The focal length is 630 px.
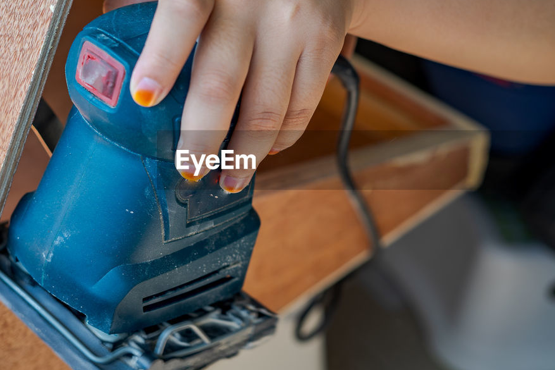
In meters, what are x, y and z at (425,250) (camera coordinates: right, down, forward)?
(0.28, 0.12, 1.21)

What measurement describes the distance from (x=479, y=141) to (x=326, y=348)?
0.50 metres

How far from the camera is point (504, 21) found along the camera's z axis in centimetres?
48

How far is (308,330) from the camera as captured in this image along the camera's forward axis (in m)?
0.86

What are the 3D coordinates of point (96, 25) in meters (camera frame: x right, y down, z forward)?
(-0.10, -0.09, 0.33)

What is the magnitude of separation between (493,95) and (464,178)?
17 centimetres

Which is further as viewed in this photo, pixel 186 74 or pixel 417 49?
pixel 417 49

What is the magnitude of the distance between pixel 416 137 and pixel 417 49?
346 mm

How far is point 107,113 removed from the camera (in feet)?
1.09

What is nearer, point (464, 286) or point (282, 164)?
point (282, 164)

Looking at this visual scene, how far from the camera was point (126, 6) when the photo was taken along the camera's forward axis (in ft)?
1.14

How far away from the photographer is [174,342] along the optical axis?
0.40m

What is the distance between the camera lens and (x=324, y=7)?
0.35 meters

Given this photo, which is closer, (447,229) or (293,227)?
(293,227)

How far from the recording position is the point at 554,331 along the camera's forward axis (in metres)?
1.12

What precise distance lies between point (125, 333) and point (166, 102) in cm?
16

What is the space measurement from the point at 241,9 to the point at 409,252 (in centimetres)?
99

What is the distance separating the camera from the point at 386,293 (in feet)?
4.17

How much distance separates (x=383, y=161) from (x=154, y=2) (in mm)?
414

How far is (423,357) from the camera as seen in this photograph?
117cm

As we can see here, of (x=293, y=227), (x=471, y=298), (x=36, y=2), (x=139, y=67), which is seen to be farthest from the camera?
(x=471, y=298)

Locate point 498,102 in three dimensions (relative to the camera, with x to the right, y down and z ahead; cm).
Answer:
(34, -13, 96)

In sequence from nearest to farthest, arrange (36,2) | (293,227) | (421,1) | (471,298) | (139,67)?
1. (139,67)
2. (36,2)
3. (421,1)
4. (293,227)
5. (471,298)
